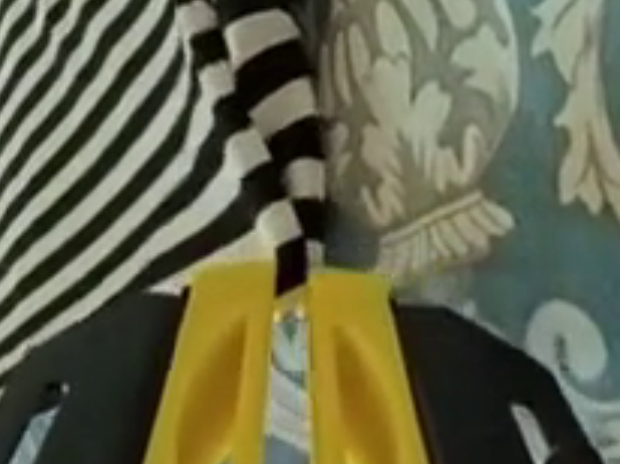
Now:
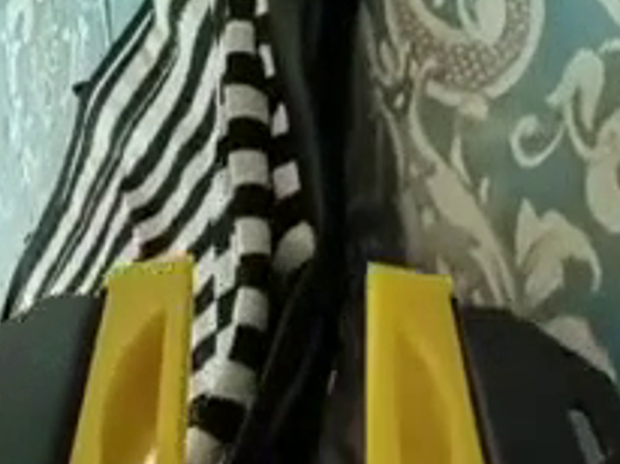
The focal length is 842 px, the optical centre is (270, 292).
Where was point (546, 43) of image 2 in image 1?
out of view
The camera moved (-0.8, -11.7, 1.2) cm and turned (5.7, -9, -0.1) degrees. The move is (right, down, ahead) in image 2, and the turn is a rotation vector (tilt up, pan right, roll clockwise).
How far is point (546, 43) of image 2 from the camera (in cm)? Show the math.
Match in image 1: out of view, so can't triangulate
Depth by eye ≈ 15.7 cm
